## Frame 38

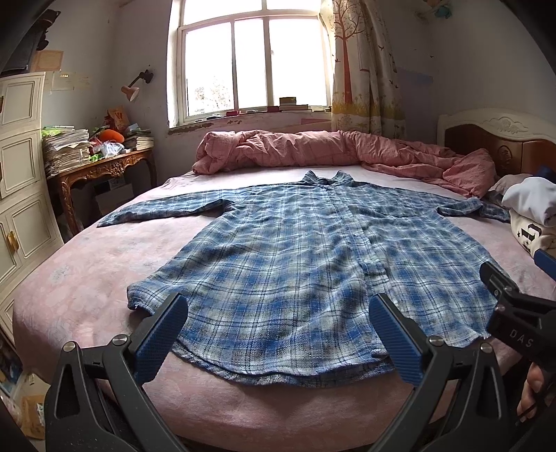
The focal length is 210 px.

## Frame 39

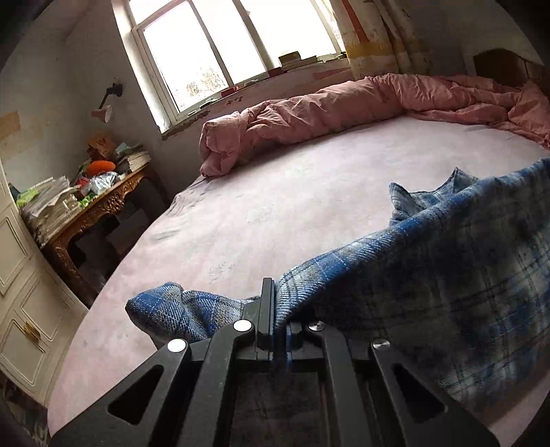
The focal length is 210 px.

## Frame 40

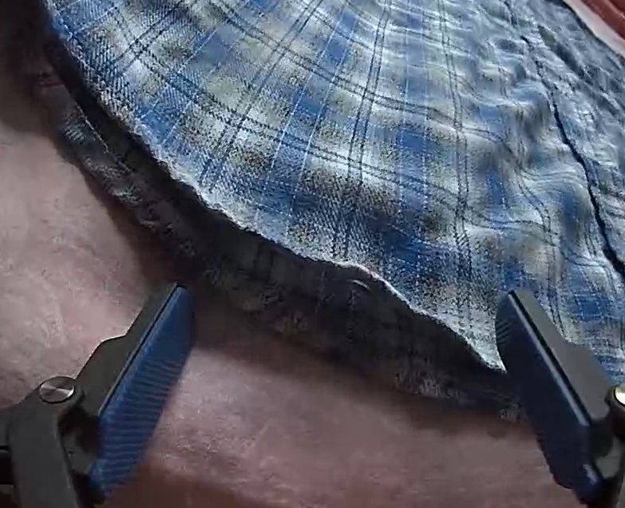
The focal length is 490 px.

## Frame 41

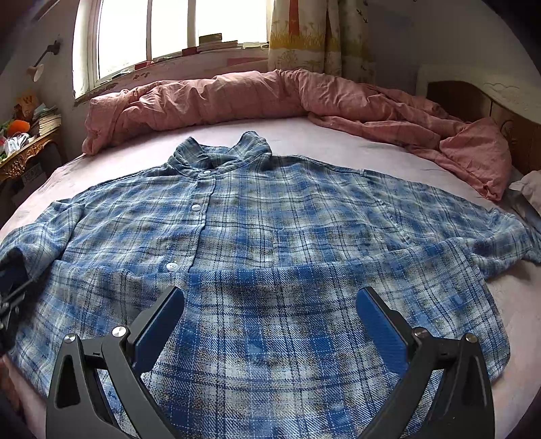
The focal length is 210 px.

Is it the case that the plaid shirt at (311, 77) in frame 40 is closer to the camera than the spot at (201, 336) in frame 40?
No
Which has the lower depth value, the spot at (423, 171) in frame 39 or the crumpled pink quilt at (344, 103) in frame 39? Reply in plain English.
The spot at (423, 171) in frame 39, I think.
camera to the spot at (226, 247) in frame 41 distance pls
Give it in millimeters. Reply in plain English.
197mm.
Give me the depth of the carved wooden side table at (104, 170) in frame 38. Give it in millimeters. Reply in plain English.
It's about 913mm away.
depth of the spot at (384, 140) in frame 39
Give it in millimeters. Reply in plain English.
Approximately 542mm.
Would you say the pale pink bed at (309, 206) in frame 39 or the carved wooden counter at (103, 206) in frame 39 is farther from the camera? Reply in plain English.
The carved wooden counter.
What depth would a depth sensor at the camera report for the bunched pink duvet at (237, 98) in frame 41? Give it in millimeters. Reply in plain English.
Roughly 640mm from the viewpoint.
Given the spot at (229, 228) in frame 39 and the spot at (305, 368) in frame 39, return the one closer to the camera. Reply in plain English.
The spot at (305, 368) in frame 39, I think.
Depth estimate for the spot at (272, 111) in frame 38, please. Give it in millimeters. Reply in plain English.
1340mm from the camera.
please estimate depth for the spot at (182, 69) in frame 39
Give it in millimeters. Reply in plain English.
That's 1047mm.
